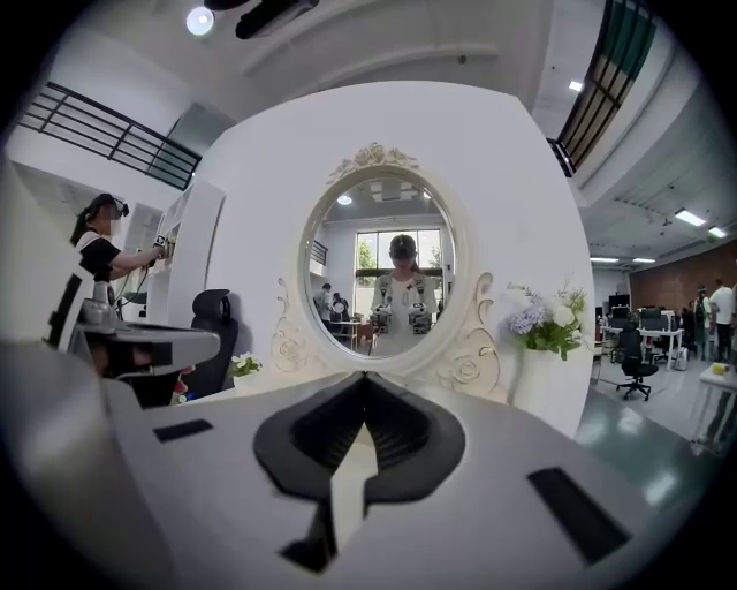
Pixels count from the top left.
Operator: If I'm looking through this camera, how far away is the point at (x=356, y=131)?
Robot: 52.9 cm
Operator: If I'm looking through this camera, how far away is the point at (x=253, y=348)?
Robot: 67.8 cm
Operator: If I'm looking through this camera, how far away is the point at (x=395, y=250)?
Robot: 48.1 cm
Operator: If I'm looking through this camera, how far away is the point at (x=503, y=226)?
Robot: 37.1 cm
